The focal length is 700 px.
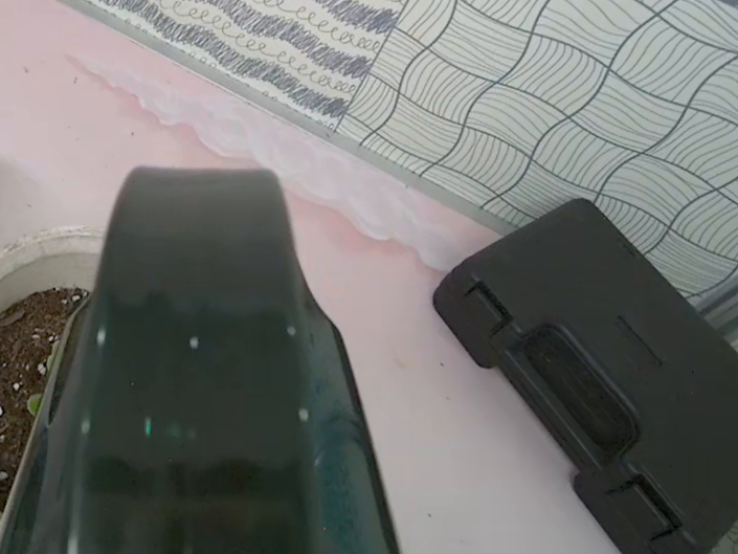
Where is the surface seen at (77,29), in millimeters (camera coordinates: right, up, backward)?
(-295, 234, -655)

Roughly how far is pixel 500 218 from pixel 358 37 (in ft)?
0.768

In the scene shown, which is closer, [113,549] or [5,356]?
[113,549]

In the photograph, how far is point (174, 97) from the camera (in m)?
0.667

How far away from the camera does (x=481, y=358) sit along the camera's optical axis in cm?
65.3

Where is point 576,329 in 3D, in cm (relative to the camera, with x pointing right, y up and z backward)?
(15.3, -3.1, -64.2)

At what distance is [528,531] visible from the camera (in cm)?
60.5

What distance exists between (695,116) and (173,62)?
1.583 ft

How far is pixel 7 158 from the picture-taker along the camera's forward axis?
54.5cm

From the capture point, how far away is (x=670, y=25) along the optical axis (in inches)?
24.54

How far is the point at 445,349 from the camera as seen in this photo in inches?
25.94

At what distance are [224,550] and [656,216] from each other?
0.750 meters

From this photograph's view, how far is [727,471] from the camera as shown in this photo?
0.630m

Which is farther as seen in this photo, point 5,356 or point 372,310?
point 372,310

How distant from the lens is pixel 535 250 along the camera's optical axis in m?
0.671

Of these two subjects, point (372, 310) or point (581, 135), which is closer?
point (372, 310)

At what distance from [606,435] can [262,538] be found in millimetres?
587
